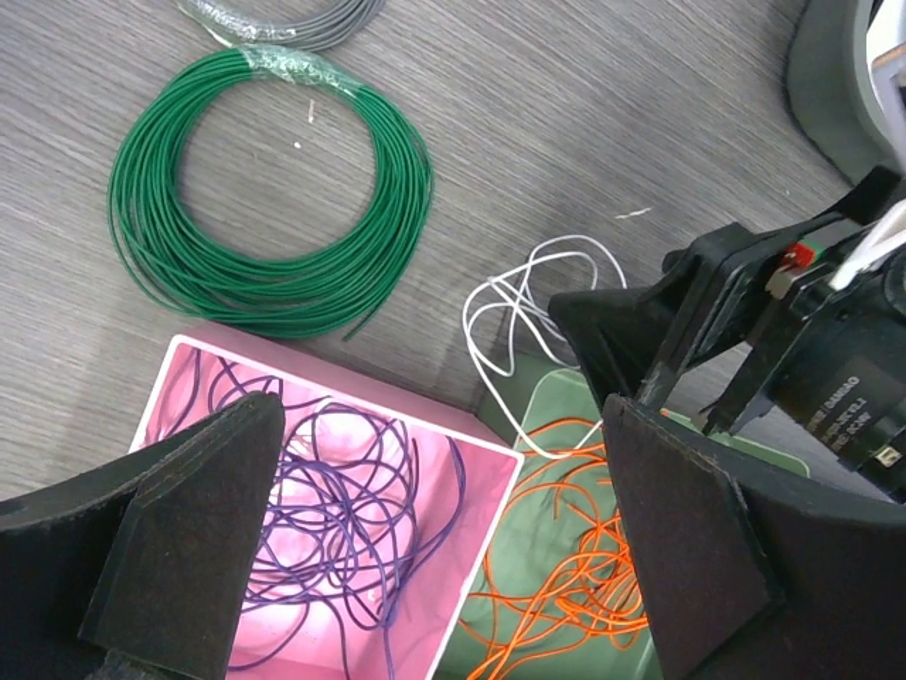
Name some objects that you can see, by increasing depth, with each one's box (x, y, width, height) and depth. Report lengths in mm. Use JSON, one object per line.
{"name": "gray wire coil", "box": [176, 0, 210, 52], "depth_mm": 259}
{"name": "pink box", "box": [132, 324, 390, 356], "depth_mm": 264}
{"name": "green wire coil", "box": [108, 45, 327, 294], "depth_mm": 277}
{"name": "purple wire", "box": [207, 357, 259, 323], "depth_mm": 278}
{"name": "gray container", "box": [786, 0, 110, 183], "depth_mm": 298}
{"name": "white wire", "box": [461, 235, 166, 224], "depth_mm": 308}
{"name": "green box", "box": [435, 354, 375, 326], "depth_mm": 330}
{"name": "orange wire", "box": [460, 418, 188, 262], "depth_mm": 346}

